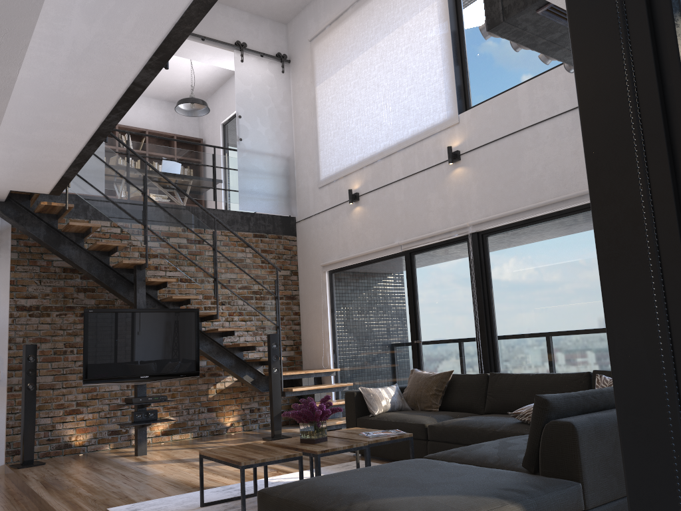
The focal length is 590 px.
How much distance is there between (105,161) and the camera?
6217 mm

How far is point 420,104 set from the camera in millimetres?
6572

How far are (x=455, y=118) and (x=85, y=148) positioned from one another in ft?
11.8

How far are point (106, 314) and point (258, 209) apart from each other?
2873mm

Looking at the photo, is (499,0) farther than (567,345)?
No

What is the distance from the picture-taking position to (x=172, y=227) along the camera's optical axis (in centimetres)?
653

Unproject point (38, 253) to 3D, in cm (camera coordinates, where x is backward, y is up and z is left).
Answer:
(-659, 12, 338)

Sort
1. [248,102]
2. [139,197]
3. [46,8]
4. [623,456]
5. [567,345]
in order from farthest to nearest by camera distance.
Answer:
[248,102], [139,197], [567,345], [46,8], [623,456]

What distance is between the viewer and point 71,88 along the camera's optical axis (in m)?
3.70

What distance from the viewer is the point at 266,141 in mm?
8509

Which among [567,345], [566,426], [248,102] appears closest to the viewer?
[566,426]

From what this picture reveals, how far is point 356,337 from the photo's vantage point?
748 cm

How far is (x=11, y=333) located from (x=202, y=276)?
81.9 inches

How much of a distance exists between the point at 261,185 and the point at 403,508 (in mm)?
6693

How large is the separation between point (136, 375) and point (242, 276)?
1626 millimetres

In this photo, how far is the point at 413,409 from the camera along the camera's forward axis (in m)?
5.46

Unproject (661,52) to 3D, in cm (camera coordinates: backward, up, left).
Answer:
(-93, 33, -51)

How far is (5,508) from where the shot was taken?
14.9 ft

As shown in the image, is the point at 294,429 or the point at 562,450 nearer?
the point at 562,450

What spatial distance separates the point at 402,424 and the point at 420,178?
287 cm

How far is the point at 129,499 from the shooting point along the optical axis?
4153mm

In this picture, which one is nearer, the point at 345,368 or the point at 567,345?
the point at 567,345

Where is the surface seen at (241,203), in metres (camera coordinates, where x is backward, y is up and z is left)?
(-8.11, 0.84, 1.37)
